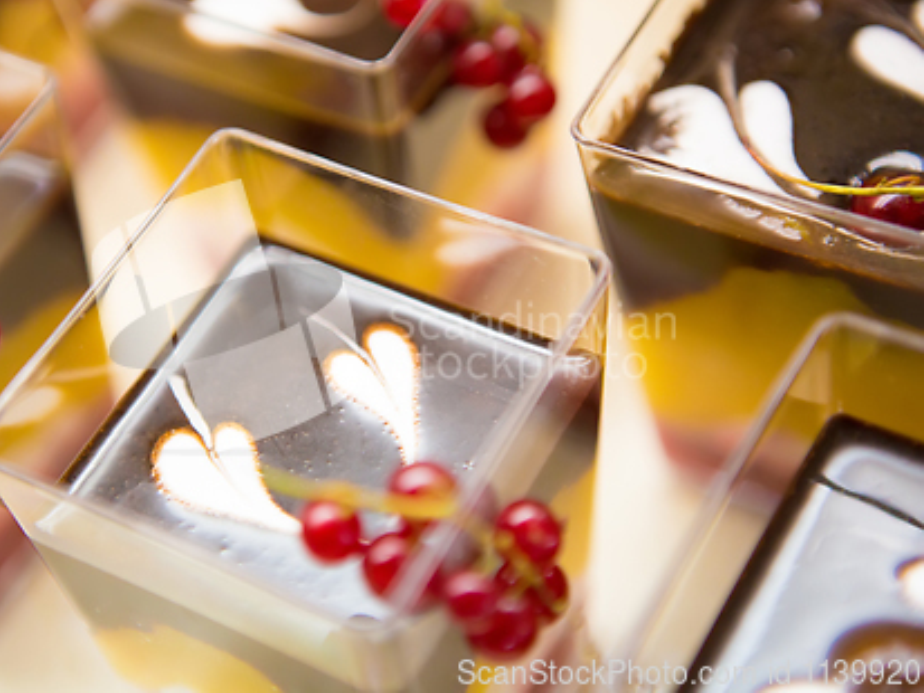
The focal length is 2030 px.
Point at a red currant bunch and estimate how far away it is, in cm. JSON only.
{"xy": [464, 577], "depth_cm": 22.7}
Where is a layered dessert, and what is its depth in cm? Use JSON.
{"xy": [316, 432], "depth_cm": 26.0}
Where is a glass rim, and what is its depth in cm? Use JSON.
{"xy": [195, 548], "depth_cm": 22.4}
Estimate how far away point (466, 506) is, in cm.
22.6
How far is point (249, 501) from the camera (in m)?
0.254
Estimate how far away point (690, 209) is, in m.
0.261
